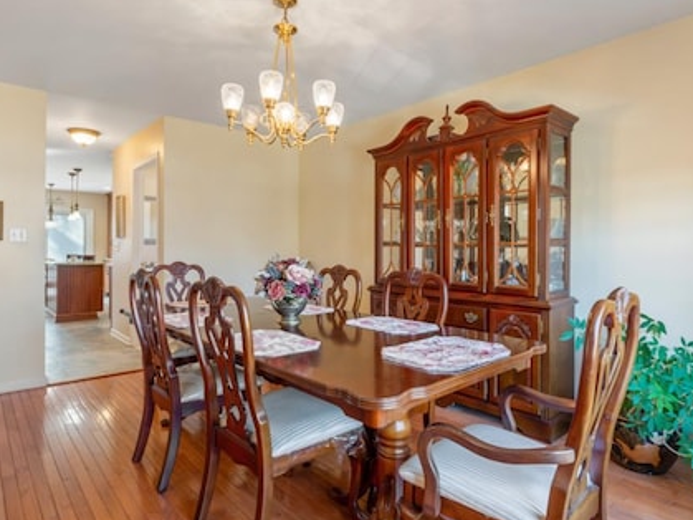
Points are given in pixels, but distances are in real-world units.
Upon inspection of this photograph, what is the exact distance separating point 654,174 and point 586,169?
0.38 m

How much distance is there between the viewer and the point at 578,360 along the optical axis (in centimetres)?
297

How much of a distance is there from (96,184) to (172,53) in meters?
7.17

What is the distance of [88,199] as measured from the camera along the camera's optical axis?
10.1 m

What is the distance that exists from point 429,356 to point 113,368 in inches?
141

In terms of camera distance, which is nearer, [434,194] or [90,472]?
[90,472]

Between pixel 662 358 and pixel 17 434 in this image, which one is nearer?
pixel 662 358

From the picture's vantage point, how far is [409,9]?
233cm

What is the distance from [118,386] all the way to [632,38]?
172 inches

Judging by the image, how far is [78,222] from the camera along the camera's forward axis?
1013 cm

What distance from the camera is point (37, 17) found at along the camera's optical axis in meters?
2.37

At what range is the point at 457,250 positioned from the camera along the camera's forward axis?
313cm

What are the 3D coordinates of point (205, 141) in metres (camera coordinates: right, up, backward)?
(-1.43, 1.20, -4.43)

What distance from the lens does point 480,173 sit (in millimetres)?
2943

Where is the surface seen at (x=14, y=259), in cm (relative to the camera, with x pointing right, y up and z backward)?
(-265, 1, -348)

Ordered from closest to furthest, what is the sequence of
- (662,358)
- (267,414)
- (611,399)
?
(611,399), (267,414), (662,358)

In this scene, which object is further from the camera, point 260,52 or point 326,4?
point 260,52

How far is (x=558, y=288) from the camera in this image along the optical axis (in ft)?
9.25

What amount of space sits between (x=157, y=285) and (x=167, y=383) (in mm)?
474

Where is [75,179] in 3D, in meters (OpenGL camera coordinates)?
(-5.06, 1.50, -8.12)

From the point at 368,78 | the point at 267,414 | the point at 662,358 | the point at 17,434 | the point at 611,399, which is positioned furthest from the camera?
the point at 368,78

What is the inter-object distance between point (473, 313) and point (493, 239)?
1.64 ft

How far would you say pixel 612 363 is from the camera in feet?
4.16
